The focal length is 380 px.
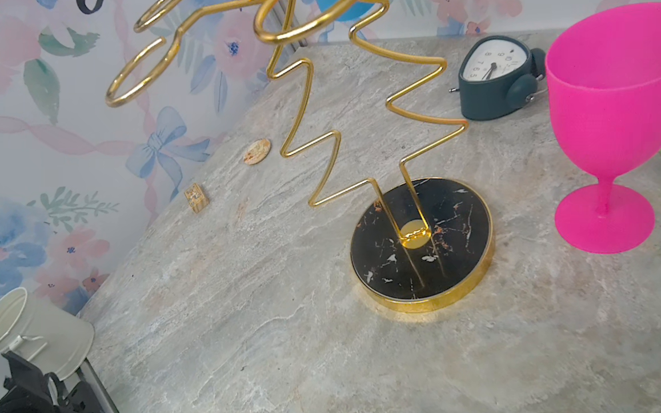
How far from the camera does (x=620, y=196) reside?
1.206ft

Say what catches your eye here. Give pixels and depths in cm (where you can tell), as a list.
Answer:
- small clock [497, 72]: 47.6 cm
- gold wine glass rack [423, 244]

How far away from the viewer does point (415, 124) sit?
1.836 feet

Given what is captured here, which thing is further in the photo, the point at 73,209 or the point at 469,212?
the point at 73,209

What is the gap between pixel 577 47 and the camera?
0.293 metres

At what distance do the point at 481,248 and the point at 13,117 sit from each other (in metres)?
0.681

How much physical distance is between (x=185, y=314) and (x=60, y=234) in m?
0.313

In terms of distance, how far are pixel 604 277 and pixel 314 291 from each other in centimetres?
28.8

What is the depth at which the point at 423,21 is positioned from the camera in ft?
2.294

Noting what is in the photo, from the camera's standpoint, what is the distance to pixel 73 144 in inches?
25.55

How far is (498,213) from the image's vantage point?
415 millimetres

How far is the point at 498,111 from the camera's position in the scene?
1.587 feet

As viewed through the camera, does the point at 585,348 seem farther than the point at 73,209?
No

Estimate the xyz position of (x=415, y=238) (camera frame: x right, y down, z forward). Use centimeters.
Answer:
(9.0, 3.4, 41.5)

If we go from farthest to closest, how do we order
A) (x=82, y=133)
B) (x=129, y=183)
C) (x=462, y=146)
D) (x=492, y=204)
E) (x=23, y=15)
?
(x=129, y=183) > (x=82, y=133) > (x=23, y=15) > (x=462, y=146) > (x=492, y=204)

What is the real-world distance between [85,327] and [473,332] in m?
0.579

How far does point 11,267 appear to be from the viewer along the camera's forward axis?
0.619 metres

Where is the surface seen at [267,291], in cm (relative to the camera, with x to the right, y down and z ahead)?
(-8.3, 10.4, 49.0)
